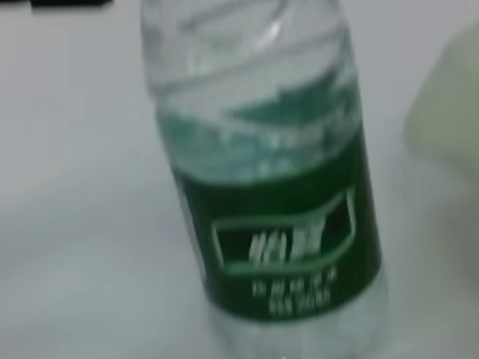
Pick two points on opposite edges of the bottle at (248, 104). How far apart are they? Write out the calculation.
Actual size ~ 5.8 cm
Opposite edges: (155, 118), (357, 89)
Size in the image = sqrt((357 - 155)**2 + (118 - 89)**2) = 204 px
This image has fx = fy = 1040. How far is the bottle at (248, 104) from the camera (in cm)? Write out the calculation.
Distance = focal length * actual size / size in the image = 1040 * 5.8 / 204 = 29.6 cm
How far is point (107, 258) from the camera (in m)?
0.411
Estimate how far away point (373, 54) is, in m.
0.512
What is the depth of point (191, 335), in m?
0.365
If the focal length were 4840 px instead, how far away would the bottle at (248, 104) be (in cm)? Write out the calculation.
Distance = focal length * actual size / size in the image = 4840 * 5.8 / 204 = 137.6 cm
